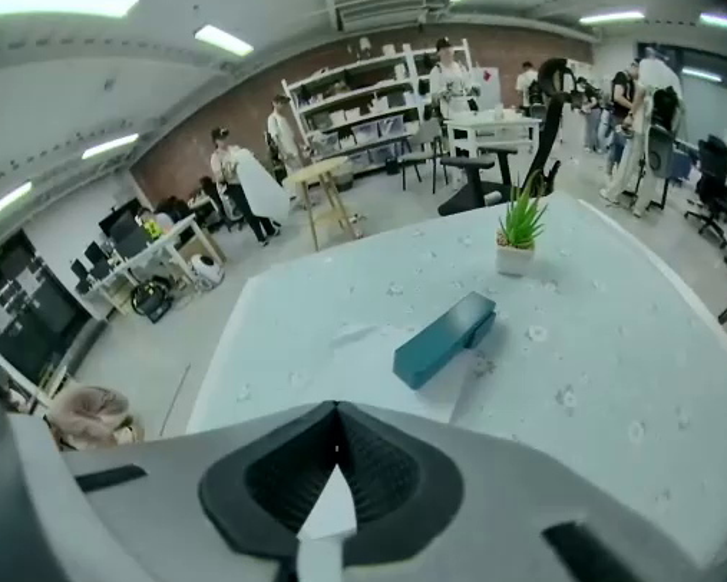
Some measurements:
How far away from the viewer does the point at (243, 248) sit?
2.76 meters

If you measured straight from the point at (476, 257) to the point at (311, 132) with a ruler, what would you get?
4.00 meters

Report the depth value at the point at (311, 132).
3.15 meters

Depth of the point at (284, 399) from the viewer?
0.23 meters

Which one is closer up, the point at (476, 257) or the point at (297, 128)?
the point at (476, 257)

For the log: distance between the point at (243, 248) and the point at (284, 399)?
3.09 meters

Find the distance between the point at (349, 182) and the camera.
3.39 meters

